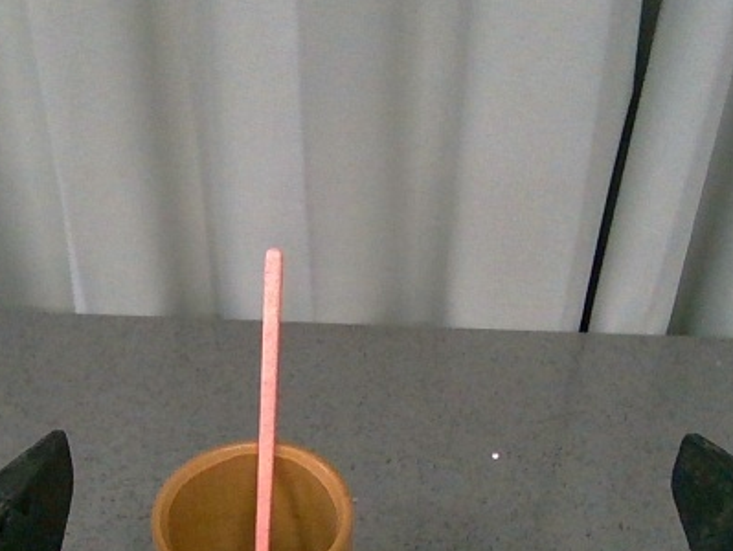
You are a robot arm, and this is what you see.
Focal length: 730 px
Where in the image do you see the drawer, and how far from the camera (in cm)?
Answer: Not found
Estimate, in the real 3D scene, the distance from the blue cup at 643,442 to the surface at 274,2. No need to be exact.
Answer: Not in this picture
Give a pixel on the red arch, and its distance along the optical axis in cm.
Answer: Not in this picture
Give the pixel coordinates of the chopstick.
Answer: 267,408
